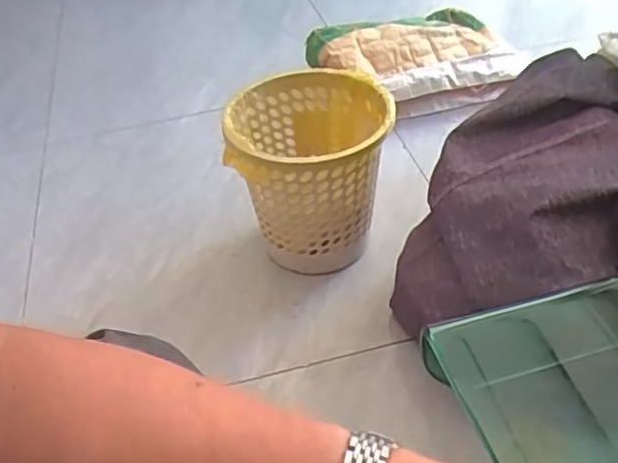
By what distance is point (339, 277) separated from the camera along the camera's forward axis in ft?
3.495

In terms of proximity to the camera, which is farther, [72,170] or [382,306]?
[72,170]

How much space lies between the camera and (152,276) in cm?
113.5

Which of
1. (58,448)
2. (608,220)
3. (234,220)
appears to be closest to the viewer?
(58,448)

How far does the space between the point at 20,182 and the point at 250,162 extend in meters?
0.700

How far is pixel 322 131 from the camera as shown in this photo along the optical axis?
1.111m

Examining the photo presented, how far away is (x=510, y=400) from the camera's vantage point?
1.650ft

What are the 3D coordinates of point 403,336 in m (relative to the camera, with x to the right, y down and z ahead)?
(0.151, 0.167, 0.967)

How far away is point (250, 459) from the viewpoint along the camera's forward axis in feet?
0.855

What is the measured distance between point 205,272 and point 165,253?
10.0cm

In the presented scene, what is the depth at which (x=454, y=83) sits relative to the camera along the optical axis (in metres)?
1.402

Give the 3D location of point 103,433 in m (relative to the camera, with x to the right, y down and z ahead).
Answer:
(-0.091, 0.090, 0.268)

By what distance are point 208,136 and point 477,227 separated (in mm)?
736

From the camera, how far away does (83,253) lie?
1.179 m

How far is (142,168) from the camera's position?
1.330m

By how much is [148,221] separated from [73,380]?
95.4 centimetres

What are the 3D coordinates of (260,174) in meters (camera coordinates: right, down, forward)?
(-0.071, -0.083, 0.884)

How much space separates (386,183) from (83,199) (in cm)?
62.8

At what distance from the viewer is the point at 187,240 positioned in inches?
45.66

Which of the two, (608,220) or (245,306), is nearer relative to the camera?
(608,220)

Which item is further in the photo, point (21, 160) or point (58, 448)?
point (21, 160)

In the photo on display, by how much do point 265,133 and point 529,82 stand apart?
1.361ft

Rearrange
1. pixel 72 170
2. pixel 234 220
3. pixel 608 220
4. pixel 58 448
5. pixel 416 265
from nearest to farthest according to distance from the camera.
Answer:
pixel 58 448 < pixel 608 220 < pixel 416 265 < pixel 234 220 < pixel 72 170
